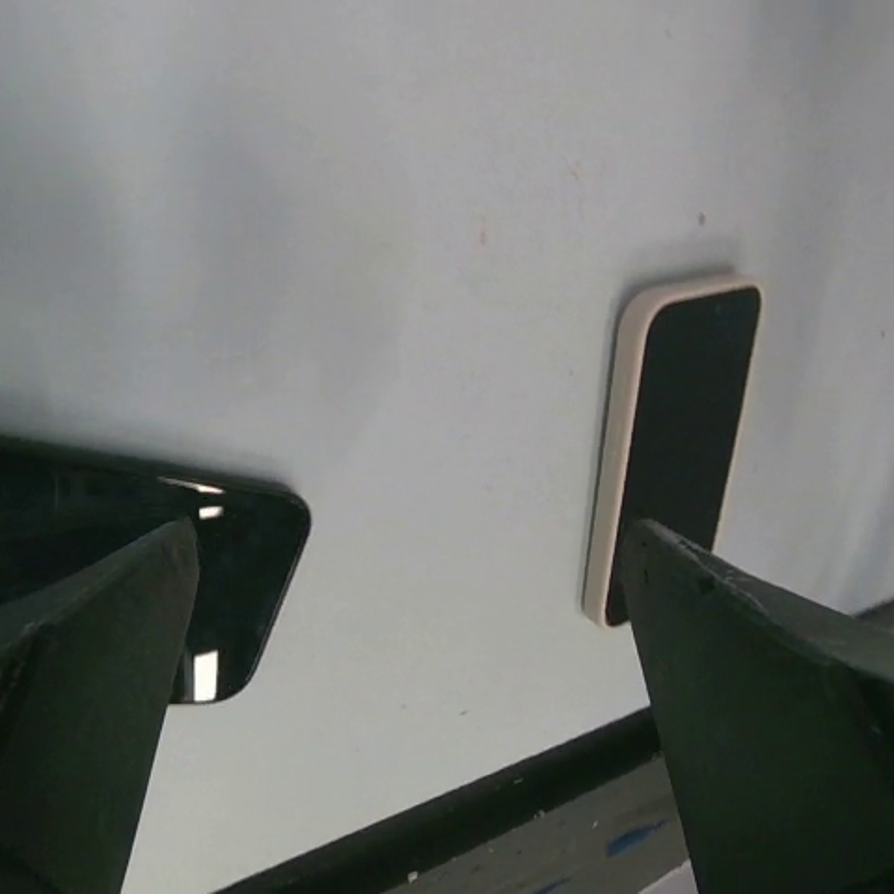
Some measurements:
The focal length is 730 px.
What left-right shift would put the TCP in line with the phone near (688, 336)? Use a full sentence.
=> Centering the tool tip on the phone near (688, 336) calls for a sideways translation of 0.108 m to the right.
